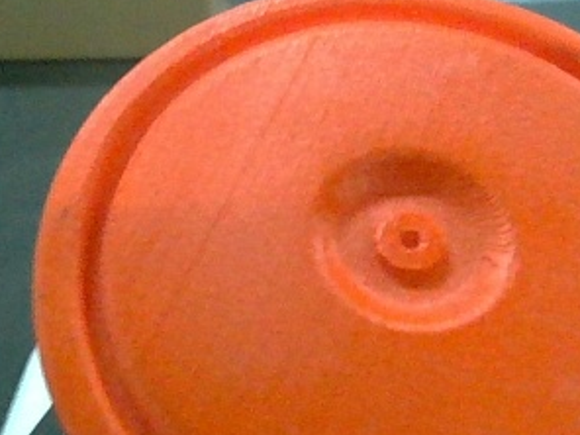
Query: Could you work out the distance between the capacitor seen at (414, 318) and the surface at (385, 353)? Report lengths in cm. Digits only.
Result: 0.4
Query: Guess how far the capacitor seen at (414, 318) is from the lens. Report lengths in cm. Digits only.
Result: 6.4
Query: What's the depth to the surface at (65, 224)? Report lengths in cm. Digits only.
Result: 6.3
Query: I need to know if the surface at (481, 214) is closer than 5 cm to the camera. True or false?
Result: False.
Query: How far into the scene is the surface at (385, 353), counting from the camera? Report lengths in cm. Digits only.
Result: 6.4
